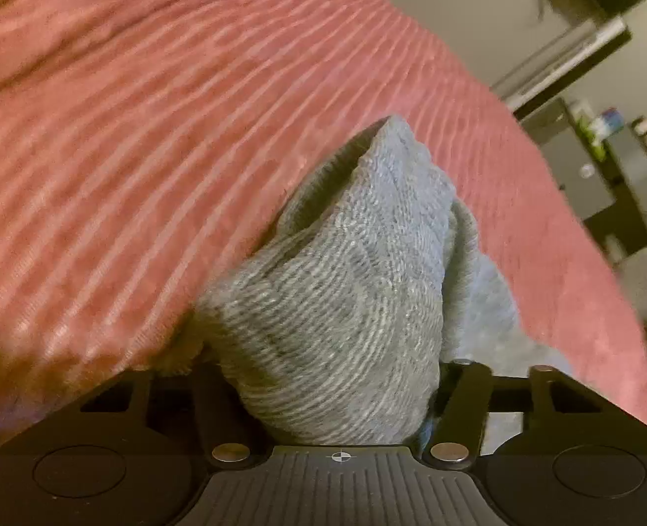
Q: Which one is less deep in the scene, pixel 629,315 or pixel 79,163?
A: Pixel 79,163
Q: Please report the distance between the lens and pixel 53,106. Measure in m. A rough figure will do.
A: 0.13 metres
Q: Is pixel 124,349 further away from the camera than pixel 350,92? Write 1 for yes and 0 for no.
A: 0
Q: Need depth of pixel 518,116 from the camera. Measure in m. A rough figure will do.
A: 1.32 metres
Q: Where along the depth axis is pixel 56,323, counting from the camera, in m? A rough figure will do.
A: 0.11 metres
